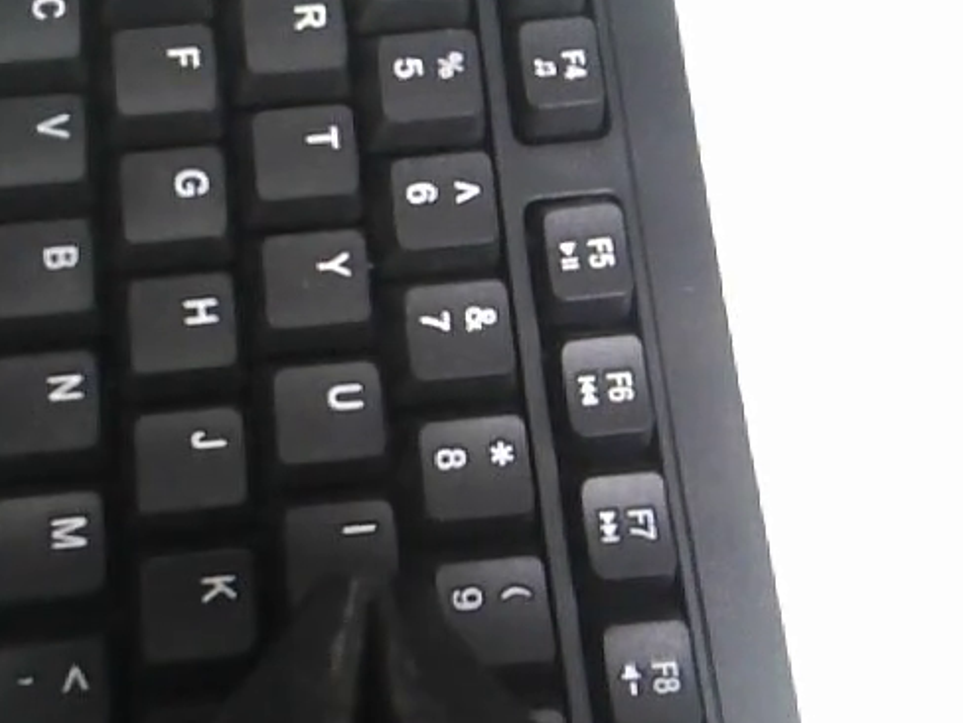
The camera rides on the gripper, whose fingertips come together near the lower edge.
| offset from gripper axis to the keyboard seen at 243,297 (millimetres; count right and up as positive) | -17, 43 |
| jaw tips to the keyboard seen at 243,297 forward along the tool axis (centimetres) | 3.4 |
